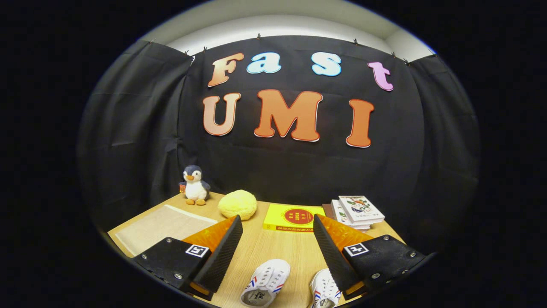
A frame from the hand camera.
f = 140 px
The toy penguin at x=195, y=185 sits 24 inches from the camera.
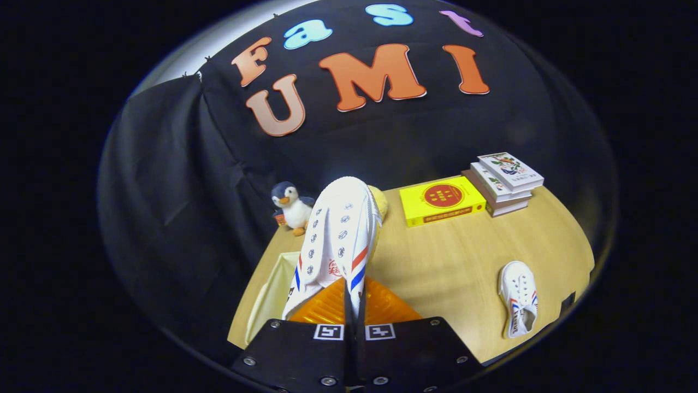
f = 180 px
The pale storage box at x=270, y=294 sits 11 inches from the camera.
